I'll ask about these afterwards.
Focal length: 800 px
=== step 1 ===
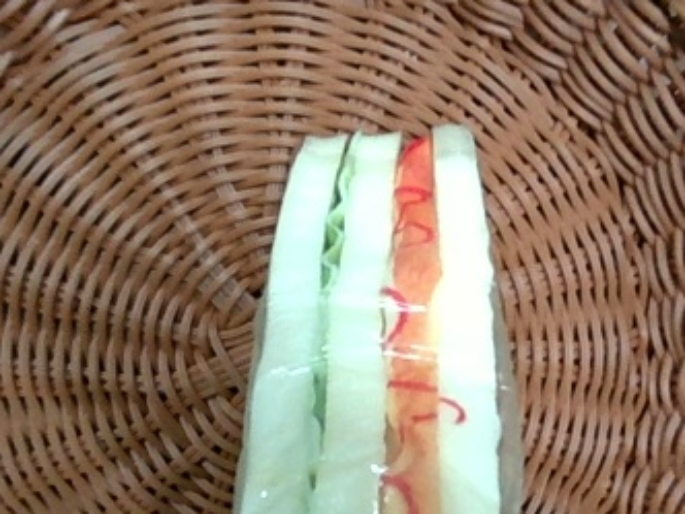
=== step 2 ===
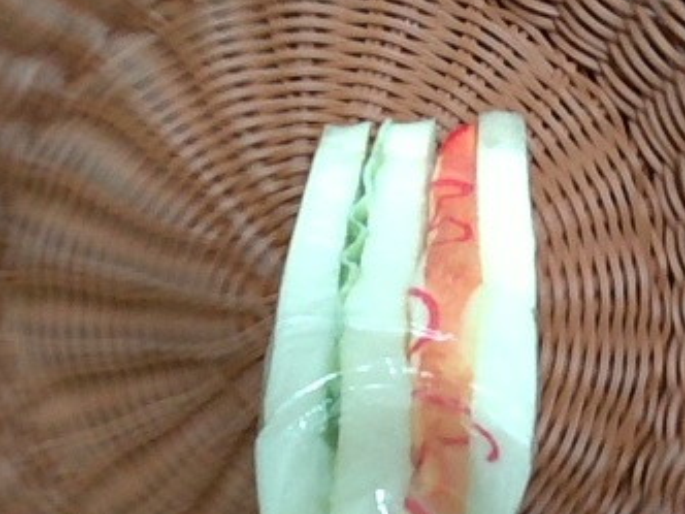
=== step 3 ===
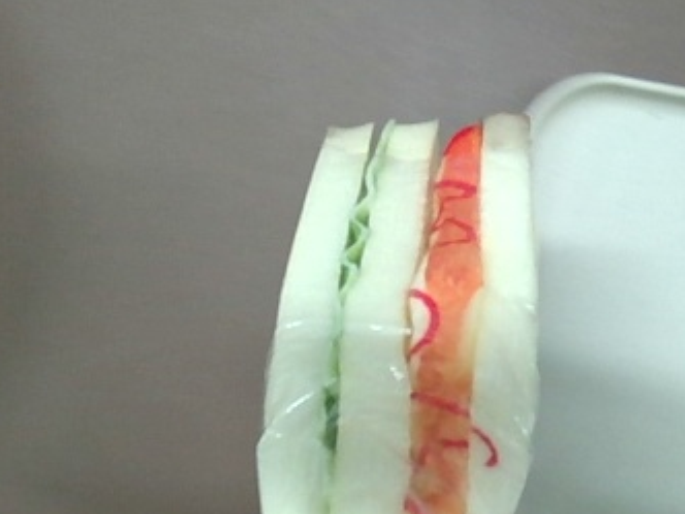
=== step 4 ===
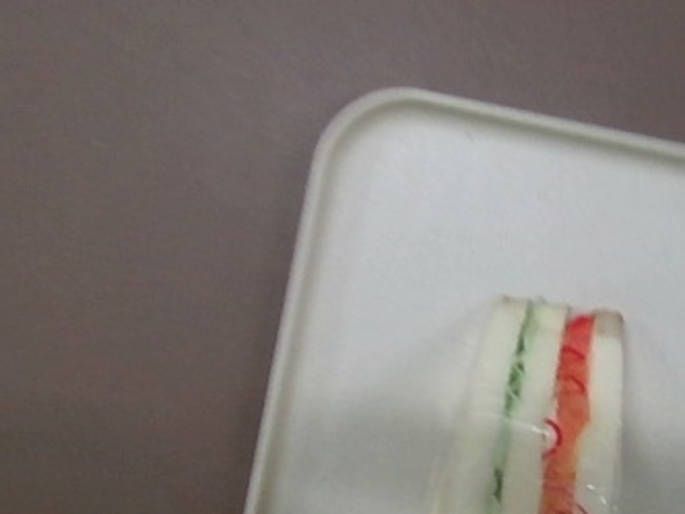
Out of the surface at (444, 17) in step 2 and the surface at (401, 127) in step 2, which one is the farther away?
The farther one is the surface at (444, 17) in step 2.
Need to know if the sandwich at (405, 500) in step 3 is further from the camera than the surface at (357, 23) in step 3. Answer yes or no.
no
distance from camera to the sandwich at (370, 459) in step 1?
5.9 in, roughly.
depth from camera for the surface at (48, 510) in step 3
15.1 in from the camera.
